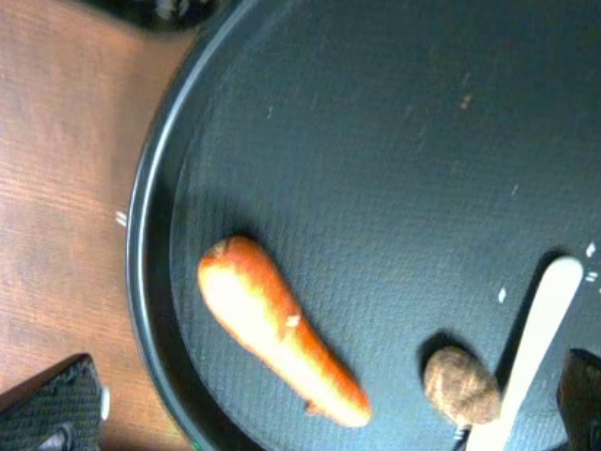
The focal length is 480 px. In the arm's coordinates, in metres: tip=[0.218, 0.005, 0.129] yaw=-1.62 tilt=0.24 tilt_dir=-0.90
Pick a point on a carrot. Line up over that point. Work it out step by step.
Carrot: pixel (250, 301)
Spot straight below the gripper: (280, 195)
Gap right in the picture ≈ -0.016 m
Gap up in the picture ≈ -0.041 m
Picture right, in the arm's axes = (cos(yaw), sin(yaw)) = (cos(-1.62), sin(-1.62)) = (-0.049, -0.999)
Picture up, in the arm's axes = (-sin(yaw), cos(yaw)) = (0.999, -0.049)
Move = gap right · picture right + gap up · picture up = -0.016 · (-0.049, -0.999) + (-0.041) · (0.999, -0.049) = (-0.040, 0.018) m
Goal = tip + move = (0.218, 0.005) + (-0.040, 0.018) = (0.178, 0.023) m
Distance to move = √((-0.040)² + 0.018²) = 0.044 m
Lined up before moving (within 0.02 m)? 0.044 ≥ 0.02, so no
